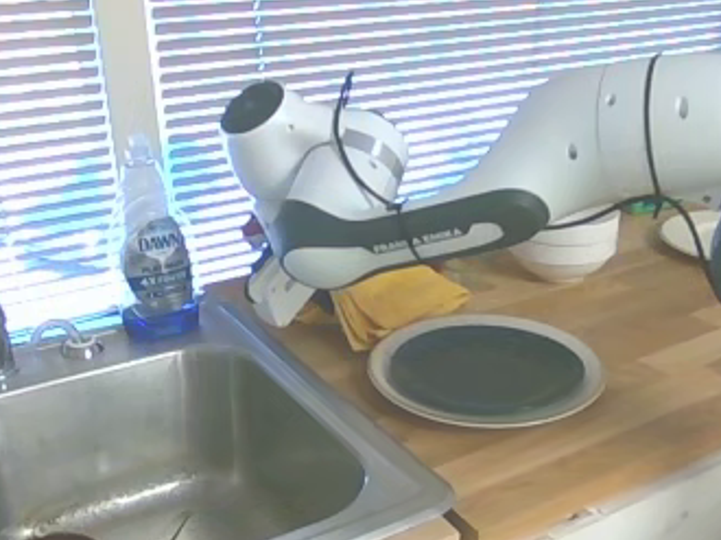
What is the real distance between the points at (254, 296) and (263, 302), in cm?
1.4
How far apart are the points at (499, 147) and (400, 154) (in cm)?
15.1
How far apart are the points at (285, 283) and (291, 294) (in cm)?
1.9
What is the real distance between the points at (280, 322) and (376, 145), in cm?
25.6
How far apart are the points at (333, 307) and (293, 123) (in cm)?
30.9
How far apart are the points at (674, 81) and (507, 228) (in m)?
0.16
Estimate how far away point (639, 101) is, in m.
0.62
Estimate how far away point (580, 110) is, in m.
0.65
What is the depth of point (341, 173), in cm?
77.9
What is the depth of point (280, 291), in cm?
94.3
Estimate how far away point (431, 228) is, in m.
0.71
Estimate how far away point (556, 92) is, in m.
0.67
